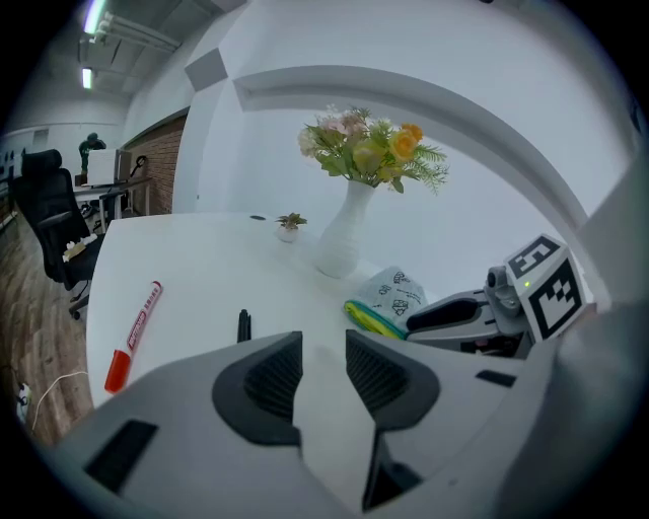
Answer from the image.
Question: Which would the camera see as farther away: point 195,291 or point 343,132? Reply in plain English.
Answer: Point 343,132 is deeper.

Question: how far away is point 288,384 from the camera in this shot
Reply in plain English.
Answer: The camera is 8.7 cm from point 288,384.

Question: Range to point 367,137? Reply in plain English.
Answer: Around 23.5 cm.

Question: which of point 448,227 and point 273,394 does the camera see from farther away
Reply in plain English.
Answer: Farther: point 448,227

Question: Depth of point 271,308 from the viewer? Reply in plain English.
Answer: 19.8 cm.

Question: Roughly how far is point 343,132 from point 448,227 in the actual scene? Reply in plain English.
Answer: It's about 58.4 cm.

